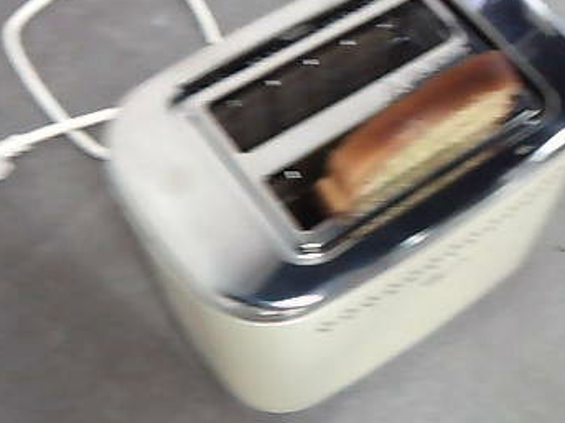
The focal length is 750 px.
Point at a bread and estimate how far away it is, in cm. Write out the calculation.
Location: (457, 107)
Edges: (320, 199), (514, 70)
Span in pixels = √((514 − 320)² + (199 − 70)²) = 233 px
Actual span ≈ 10.5 cm
Depth = focal length × actual span / span in pixels = 750 × 10.5 / 233 = 33.8 cm
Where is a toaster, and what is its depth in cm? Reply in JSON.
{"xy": [336, 173], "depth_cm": 33.6}
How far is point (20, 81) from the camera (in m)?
0.588
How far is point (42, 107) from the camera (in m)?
0.579
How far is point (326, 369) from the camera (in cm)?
42.5
